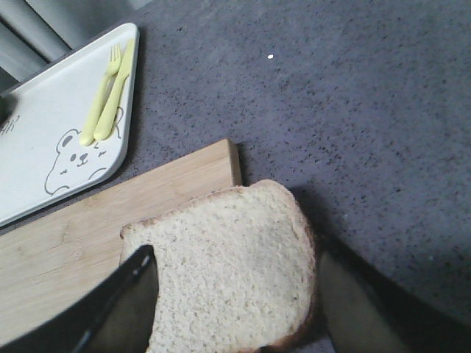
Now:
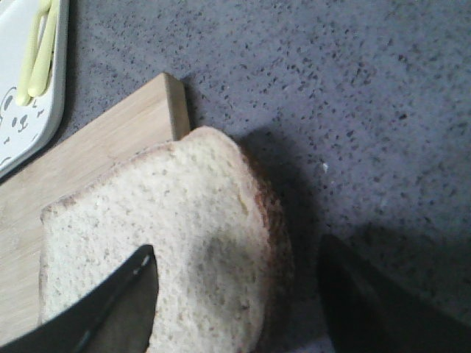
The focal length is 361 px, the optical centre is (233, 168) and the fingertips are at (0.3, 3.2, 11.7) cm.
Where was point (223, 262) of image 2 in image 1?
[280, 269]
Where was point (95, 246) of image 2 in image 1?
[173, 255]
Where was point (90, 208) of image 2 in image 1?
[169, 228]
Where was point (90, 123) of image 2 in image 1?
[160, 167]
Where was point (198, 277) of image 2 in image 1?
[260, 278]
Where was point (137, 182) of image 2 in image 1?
[212, 211]
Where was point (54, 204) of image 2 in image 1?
[134, 223]
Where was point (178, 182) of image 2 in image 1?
[245, 214]
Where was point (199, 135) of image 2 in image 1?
[263, 184]
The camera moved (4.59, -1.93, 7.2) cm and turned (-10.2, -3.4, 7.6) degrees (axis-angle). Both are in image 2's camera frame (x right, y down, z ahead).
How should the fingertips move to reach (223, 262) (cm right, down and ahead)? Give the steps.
Match in image 1: (280, 269)
Lens distortion: small
Without the rotation = (280, 269) rotated by (10.2, 3.4, -7.6) degrees = (309, 195)
Parallax in x = 309 - 223 = 86 px
Pixels from centre = 309 - 233 = 76 px
Depth = (focal length · move right - pixels from centre · move ahead) / parallax = (361 · 4.59 - 76 · 7.2) / 86 = (1656.99 - 547.2) / 86 = 1109.79 / 86 = 12.9 cm
Right of the camera = (x - centre x) · depth / focal length = (223 - 233) · 12.9 / 361 = -0.4 cm
Down from the camera = (y - centre y) · depth / focal length = (262 - 168) · 12.9 / 361 = 3.4 cm
From the fingertips = (right, down, depth) - fingertips = (-0.4, 3.4, 12.9) - (0.3, 3.2, 11.7) = (-0.7, 0.2, 1.2) cm
Between the fingers? maybe
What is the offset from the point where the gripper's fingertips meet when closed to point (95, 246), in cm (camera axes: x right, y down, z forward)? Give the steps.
Match in image 1: (173, 255)
Lens distortion: small
Without the rotation = (173, 255) rotated by (10.2, 3.4, -7.6) degrees = (204, 194)
Parallax in x = 204 - 95 = 109 px
Pixels from centre = 204 - 233 = -29 px
Depth = (focal length · move right - pixels from centre · move ahead) / parallax = (361 · 4.59 - (-29) · 7.2) / 109 = (1656.99 - (-208.8)) / 109 = 1865.79 / 109 = 17.1 cm
Right of the camera = (x - centre x) · depth / focal length = (95 - 233) · 17.1 / 361 = -6.5 cm
Down from the camera = (y - centre y) · depth / focal length = (246 - 168) · 17.1 / 361 = 3.7 cm
From the fingertips = (right, down, depth) - fingertips = (-6.5, 3.7, 17.1) - (0.3, 3.2, 11.7) = (-6.8, 0.5, 5.4) cm
Between the fingers? no
